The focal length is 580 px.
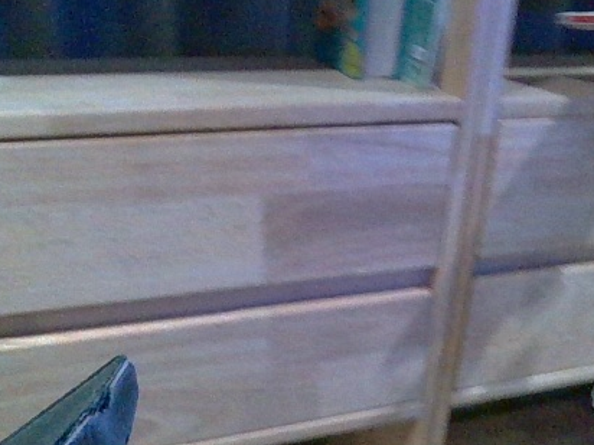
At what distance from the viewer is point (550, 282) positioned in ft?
1.849

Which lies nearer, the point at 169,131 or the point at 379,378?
the point at 169,131

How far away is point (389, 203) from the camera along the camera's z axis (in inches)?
18.78

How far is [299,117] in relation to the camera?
1.411 ft

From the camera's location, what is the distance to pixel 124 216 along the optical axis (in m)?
0.424

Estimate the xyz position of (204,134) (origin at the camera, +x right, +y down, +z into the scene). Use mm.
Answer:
(-66, -62, 418)

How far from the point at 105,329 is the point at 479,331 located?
354mm

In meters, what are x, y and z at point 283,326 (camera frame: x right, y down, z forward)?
(-0.012, 0.090, 0.496)

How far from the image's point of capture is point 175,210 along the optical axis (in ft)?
1.415

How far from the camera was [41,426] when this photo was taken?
0.078 meters

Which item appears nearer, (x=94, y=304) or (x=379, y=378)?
(x=94, y=304)

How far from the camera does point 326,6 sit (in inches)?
24.00

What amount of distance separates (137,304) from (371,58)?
299 mm

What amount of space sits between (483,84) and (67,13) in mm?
510

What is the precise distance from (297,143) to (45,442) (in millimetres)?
372

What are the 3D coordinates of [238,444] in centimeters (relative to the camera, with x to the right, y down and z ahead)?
(-5.5, 21.0, 53.3)

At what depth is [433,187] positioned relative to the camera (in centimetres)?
48.2

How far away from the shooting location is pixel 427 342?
1.801ft

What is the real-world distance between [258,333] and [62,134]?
221mm

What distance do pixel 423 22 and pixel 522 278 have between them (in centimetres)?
25.8

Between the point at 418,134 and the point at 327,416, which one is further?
the point at 327,416
